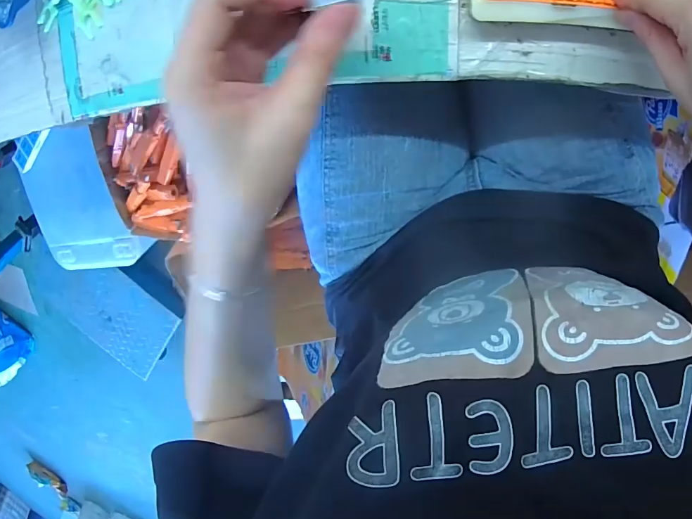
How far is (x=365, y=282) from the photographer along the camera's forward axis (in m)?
0.38

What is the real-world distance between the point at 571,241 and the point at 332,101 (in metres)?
0.22

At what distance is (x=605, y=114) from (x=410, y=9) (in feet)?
0.67

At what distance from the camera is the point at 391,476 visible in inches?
6.73

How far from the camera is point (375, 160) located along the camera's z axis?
345 millimetres

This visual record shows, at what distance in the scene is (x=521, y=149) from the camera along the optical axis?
33.7 cm

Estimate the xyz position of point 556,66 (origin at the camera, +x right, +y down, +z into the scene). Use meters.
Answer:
(0.113, -0.109, 0.204)

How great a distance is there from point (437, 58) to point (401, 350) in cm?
15.9

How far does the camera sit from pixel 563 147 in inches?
12.37

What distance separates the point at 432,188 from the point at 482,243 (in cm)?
7.2

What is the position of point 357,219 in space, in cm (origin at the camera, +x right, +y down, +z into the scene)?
(1.0, -3.4, 37.0)

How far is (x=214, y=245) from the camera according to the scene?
20.5 centimetres

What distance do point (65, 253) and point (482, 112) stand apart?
1.02 meters

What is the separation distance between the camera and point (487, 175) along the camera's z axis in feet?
1.17

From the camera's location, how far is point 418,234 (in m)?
0.34

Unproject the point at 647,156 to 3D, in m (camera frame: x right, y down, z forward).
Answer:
(0.266, -0.092, 0.310)

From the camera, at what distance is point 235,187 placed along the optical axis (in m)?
0.17
